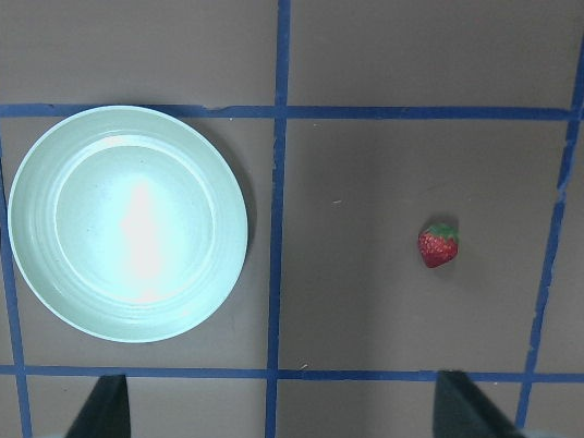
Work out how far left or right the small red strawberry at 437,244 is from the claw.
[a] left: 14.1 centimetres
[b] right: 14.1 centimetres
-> [b]
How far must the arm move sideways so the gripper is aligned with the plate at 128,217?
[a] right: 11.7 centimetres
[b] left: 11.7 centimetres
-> [b]
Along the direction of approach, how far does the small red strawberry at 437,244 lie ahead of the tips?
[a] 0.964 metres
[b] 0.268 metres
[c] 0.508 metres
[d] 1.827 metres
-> [b]
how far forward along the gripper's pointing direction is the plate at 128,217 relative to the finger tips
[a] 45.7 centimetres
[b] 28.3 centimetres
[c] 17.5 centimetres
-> [b]
